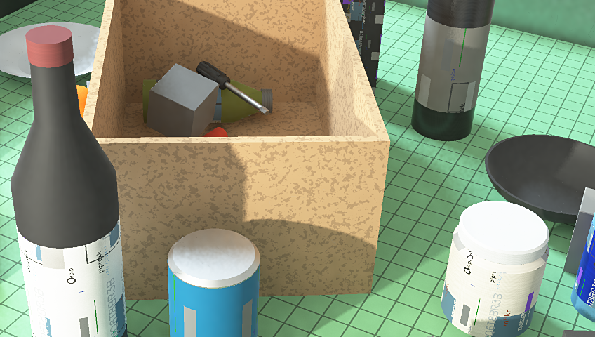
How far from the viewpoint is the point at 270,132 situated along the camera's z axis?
1.088m

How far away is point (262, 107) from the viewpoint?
3.342ft

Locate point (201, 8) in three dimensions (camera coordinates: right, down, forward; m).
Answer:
(-0.115, -0.192, 1.071)

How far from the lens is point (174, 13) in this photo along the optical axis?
1072 mm

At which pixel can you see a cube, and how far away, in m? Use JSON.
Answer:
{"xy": [182, 103], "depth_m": 0.974}

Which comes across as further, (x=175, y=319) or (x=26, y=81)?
(x=26, y=81)

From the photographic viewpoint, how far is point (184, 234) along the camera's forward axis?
2.596ft

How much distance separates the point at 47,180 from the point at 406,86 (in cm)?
68.3

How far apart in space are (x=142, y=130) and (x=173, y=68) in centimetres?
10.4

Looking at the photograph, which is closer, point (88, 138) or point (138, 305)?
point (88, 138)

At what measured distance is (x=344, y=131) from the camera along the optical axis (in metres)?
0.939

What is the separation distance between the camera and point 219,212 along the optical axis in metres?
0.782

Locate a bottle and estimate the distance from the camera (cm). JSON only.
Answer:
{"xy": [67, 206], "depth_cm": 62.9}

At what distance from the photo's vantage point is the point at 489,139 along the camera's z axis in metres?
1.107

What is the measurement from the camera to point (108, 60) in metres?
0.904

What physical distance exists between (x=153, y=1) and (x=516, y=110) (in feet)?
1.602

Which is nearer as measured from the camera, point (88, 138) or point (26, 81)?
point (88, 138)

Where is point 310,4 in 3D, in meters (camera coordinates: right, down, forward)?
(0.016, -0.198, 1.083)

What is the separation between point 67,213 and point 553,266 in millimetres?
505
